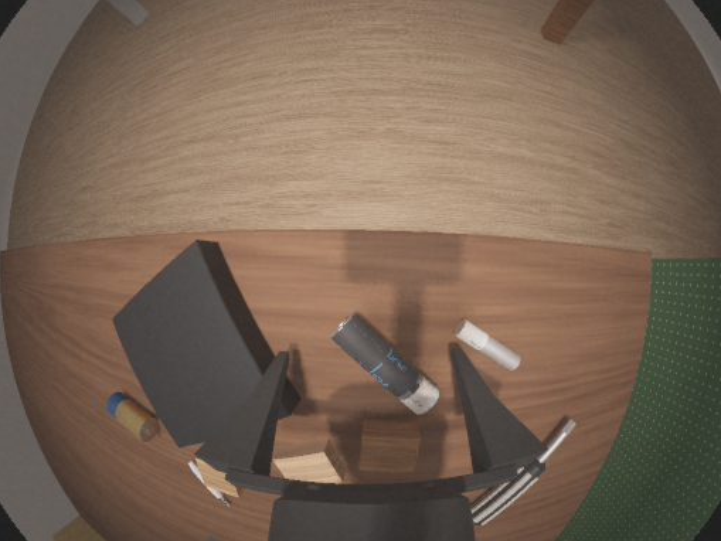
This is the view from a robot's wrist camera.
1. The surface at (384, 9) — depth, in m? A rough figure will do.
0.72 m.
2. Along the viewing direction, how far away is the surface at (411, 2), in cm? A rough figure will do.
71 cm.
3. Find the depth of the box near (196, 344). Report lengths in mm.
129 mm.
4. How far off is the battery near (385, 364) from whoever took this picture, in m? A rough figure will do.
0.13 m.
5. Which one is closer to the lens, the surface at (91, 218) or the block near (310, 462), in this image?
The block near (310, 462).
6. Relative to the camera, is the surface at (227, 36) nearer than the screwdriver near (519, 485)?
No.
